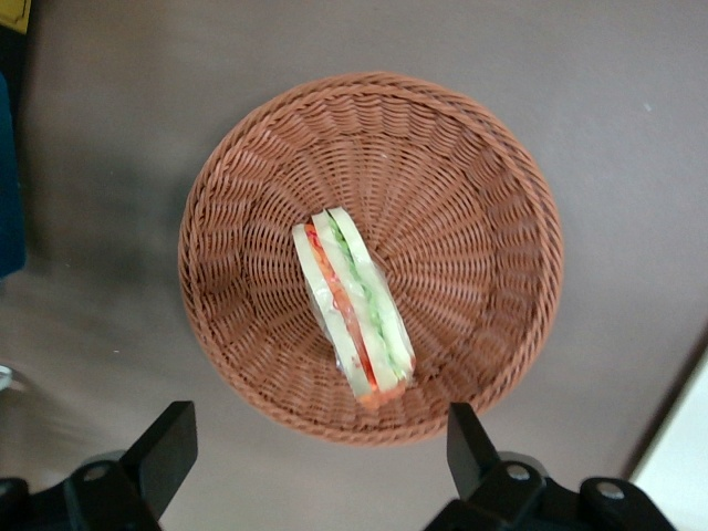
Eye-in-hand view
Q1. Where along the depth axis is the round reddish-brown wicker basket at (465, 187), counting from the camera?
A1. Approximately 0.347 m.

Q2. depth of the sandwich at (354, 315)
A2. Approximately 0.294 m.

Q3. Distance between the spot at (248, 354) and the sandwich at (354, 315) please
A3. Approximately 0.127 m.

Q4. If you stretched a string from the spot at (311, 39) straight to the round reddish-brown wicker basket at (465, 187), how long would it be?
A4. Approximately 0.170 m.

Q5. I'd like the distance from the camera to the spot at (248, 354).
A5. Approximately 0.371 m.

